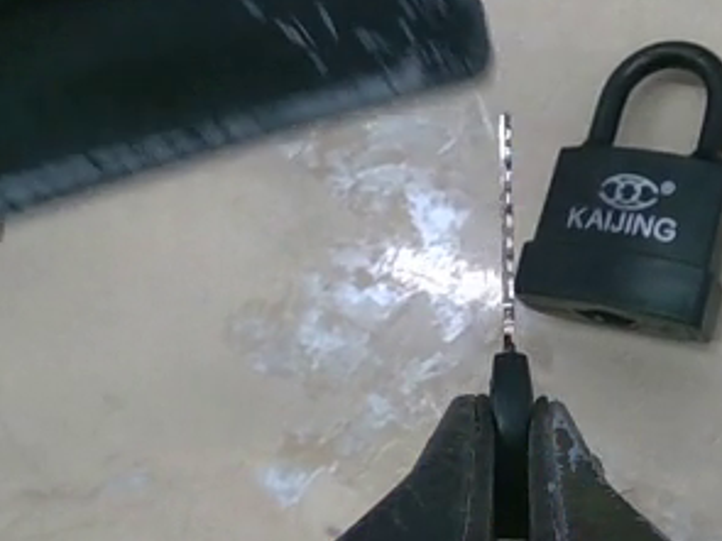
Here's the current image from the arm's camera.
Query: Which one is closer up, point column 696, row 439 or point column 524, row 400? Answer in a sentence.
Result: Of the two, point column 696, row 439 and point column 524, row 400, the one nearest the camera is point column 524, row 400.
Query: Which one is closer to the lens, point column 595, row 483 or point column 165, row 388, in this image? Answer in a sentence.
Result: Of the two, point column 595, row 483 and point column 165, row 388, the one nearest the camera is point column 595, row 483.
Query: How far does point column 204, row 451 lie from the point of view of this shot in mm? Answer in a sentence.
Result: The estimated depth of point column 204, row 451 from the camera is 348 millimeters.
Query: Tell me how far into the scene point column 86, row 1 sits, measured from the camera. Measure in mm. Answer in a sentence.
Result: From the lens, point column 86, row 1 is about 114 millimeters away.
Query: Point column 483, row 481 — depth in mm? Answer in a sentence.
Result: The camera sees point column 483, row 481 at a depth of 106 millimeters.
